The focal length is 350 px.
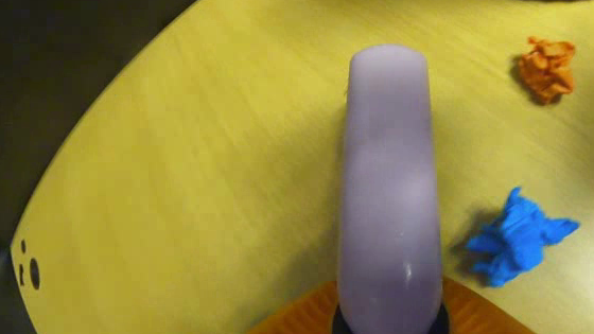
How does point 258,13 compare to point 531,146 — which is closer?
point 531,146

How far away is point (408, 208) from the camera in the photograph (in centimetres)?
10.5

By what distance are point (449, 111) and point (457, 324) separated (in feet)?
0.434

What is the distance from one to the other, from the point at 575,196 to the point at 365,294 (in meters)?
0.126

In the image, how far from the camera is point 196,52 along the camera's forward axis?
0.933 feet

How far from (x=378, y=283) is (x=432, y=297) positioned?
18mm

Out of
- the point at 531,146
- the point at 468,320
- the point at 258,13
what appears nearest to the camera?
the point at 468,320

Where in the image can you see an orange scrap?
(547,68)

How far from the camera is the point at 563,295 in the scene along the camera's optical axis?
0.120 m

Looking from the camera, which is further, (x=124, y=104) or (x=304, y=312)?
(x=124, y=104)

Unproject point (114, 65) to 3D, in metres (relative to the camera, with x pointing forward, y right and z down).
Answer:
(0.317, -0.207, -0.113)

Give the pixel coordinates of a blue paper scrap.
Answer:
[518, 238]

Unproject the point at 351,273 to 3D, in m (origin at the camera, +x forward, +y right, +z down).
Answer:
(0.104, 0.016, 0.039)

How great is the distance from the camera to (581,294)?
11.5 cm

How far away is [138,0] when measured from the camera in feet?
0.874

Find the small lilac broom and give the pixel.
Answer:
[387, 183]

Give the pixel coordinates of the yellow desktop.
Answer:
(195, 162)

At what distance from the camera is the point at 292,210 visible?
19.9 centimetres

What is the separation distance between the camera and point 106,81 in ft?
1.076

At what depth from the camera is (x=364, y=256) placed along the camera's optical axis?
0.103 m

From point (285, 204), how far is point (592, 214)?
0.565 feet
